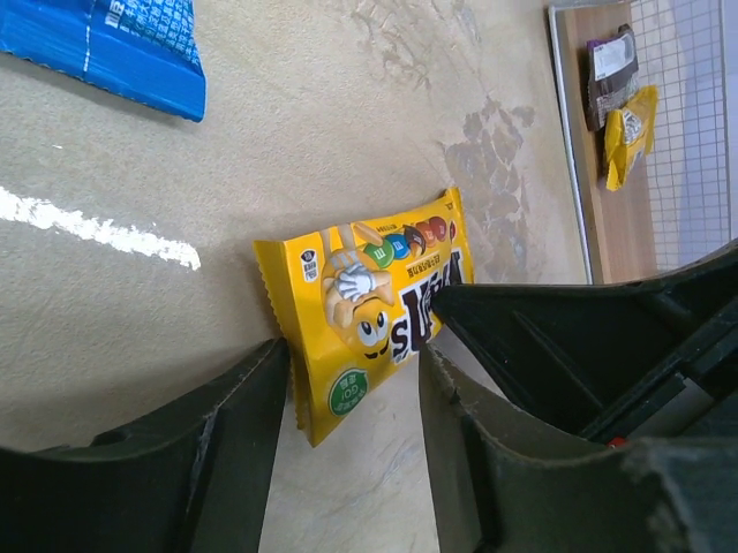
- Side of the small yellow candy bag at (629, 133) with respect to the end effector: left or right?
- Going by the photo, right.
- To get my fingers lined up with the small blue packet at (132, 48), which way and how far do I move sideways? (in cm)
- Estimate: 5.1 centimetres left.
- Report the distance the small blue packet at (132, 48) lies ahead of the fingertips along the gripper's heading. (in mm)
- 34 millimetres more.
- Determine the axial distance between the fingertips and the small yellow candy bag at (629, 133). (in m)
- Around 0.227 metres forward.
